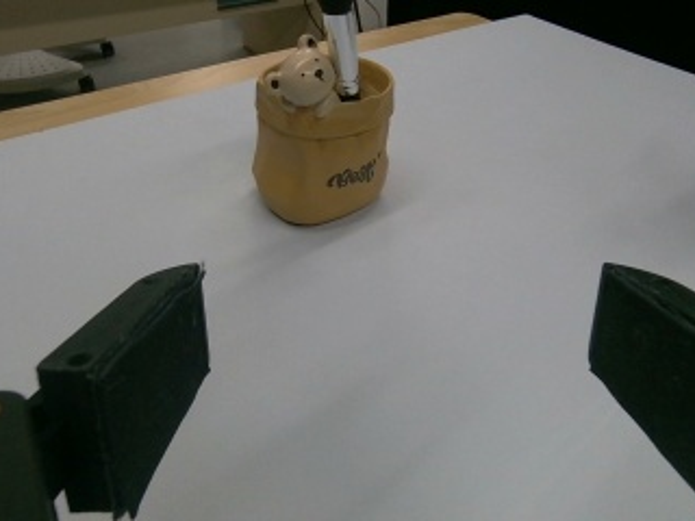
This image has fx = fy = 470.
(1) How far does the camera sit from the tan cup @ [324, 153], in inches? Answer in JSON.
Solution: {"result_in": 10.1}
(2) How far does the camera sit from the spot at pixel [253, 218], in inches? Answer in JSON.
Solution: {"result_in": 11.6}
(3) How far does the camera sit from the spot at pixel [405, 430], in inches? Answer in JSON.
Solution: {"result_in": 7.8}
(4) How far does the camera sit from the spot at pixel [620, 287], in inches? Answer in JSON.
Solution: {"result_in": 3.5}
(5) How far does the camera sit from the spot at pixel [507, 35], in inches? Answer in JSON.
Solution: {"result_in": 22.5}
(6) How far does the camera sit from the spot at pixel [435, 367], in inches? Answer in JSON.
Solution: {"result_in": 8.7}
